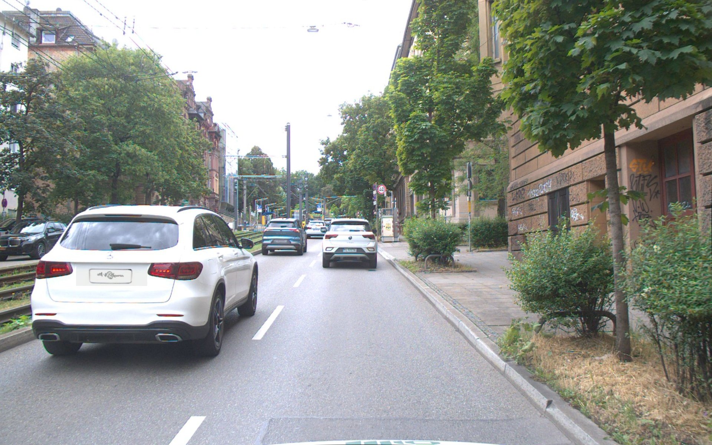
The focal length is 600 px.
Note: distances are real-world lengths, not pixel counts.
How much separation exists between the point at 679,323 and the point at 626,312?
5.60 ft

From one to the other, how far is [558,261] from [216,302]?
361cm

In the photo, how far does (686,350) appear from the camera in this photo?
425 cm

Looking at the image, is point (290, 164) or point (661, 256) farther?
point (290, 164)

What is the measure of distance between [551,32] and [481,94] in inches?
466

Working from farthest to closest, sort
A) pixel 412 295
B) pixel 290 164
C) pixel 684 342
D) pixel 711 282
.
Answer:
1. pixel 290 164
2. pixel 412 295
3. pixel 684 342
4. pixel 711 282

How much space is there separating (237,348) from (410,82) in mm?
12102

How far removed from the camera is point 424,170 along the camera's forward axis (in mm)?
17259

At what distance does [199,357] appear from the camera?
226 inches

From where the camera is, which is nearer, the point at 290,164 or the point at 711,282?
the point at 711,282

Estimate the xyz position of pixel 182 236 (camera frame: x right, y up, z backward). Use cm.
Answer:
(-175, -17, -585)

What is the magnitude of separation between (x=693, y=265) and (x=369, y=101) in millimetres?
38394

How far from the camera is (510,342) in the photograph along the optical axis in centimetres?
657

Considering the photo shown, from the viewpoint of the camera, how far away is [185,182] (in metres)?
60.1

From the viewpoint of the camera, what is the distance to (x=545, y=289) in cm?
588

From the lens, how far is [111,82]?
135 feet

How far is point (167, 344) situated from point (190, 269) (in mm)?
702

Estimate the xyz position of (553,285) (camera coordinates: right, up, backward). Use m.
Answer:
(1.86, -0.61, -5.79)

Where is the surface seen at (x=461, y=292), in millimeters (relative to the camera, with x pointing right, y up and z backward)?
(1893, -1325, -11381)

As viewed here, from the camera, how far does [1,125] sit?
30980 millimetres

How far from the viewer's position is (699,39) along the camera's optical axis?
193 inches

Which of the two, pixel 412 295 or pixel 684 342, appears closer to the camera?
pixel 684 342

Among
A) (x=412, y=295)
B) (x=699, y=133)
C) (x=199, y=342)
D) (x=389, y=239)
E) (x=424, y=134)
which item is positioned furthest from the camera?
(x=389, y=239)
